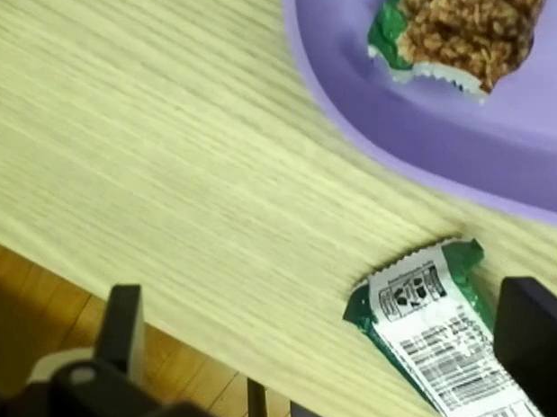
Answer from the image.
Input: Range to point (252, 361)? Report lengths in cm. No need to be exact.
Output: 27 cm.
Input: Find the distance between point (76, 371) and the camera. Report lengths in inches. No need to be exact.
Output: 4 in.
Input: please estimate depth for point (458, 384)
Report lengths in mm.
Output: 238 mm.
